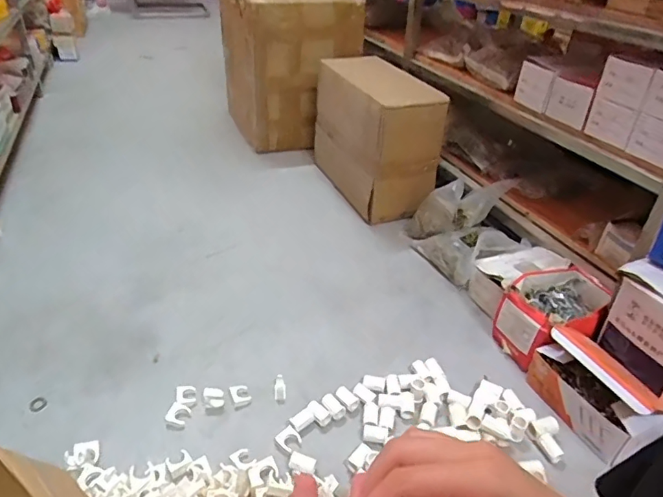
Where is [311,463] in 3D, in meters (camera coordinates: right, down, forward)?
(-0.030, 0.316, 0.711)

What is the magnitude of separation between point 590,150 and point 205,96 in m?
1.490

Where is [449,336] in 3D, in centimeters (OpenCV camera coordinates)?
(24.0, 17.8, 98.5)

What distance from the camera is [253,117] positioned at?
5.029 feet

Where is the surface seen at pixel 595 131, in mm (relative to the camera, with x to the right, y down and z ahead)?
(480, -213, 881)

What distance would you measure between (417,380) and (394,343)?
151 millimetres

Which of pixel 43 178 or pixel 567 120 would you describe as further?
pixel 43 178

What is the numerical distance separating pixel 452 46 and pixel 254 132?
0.659 m

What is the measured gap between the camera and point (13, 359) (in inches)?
33.80

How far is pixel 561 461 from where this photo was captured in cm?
73.6

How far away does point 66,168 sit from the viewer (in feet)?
4.764

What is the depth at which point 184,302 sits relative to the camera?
101.2 cm

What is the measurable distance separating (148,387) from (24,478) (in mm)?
325

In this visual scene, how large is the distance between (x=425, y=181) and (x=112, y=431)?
35.38 inches

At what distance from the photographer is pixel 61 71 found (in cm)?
211.0

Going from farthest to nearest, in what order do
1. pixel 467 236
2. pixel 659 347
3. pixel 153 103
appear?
pixel 153 103 → pixel 467 236 → pixel 659 347

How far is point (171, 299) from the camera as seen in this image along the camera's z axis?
101.6cm

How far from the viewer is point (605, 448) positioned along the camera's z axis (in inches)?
28.29

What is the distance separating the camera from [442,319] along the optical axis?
1020 millimetres

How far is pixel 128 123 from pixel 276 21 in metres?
0.753

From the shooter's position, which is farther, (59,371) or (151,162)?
(151,162)

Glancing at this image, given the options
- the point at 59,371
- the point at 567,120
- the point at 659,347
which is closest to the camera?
the point at 659,347

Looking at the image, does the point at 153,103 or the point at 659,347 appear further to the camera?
the point at 153,103
